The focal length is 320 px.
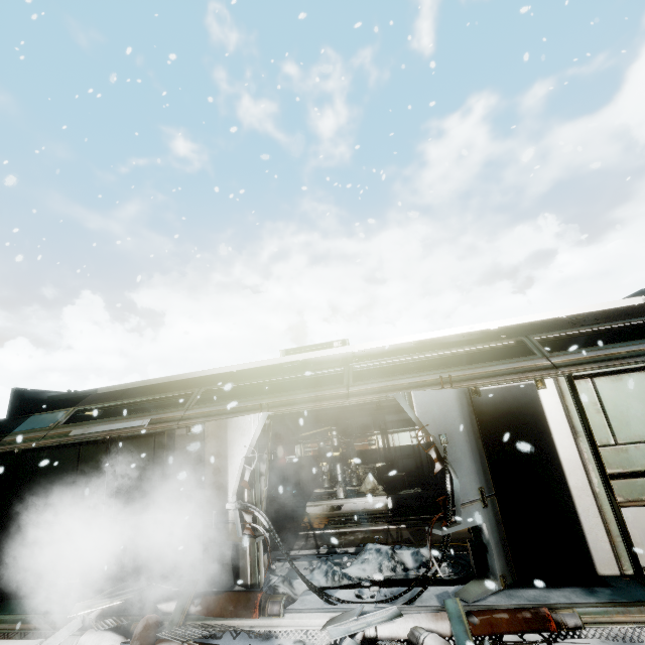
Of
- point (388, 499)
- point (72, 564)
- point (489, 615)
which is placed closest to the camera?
point (489, 615)

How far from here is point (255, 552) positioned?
5426mm

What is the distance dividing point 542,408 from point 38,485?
380 inches

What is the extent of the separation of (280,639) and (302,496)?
28.9 ft

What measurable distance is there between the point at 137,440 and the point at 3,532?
3.33m

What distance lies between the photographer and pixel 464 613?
385 cm

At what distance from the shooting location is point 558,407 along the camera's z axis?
16.7ft

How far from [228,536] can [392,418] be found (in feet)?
30.5

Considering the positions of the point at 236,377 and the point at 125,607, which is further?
the point at 236,377

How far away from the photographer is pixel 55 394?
37.3 feet

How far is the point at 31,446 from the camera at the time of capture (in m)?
6.92

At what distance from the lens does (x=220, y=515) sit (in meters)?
5.36

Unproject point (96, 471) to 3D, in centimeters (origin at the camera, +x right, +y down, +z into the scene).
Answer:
(-450, 295, 641)

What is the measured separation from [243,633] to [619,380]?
21.5 feet

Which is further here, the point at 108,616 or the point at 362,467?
the point at 362,467

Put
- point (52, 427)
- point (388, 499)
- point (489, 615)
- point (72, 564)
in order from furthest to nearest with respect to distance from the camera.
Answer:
1. point (388, 499)
2. point (52, 427)
3. point (72, 564)
4. point (489, 615)

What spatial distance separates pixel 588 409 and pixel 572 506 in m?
1.42

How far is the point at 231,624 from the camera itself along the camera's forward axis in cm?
450

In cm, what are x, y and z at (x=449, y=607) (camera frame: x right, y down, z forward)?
(156, 349, 396)

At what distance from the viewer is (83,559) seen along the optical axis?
234 inches

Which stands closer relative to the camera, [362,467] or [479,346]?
[479,346]

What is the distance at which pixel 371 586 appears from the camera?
4.91 m

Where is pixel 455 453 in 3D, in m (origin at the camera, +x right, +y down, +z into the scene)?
(1.96, 1.93, 4.78)
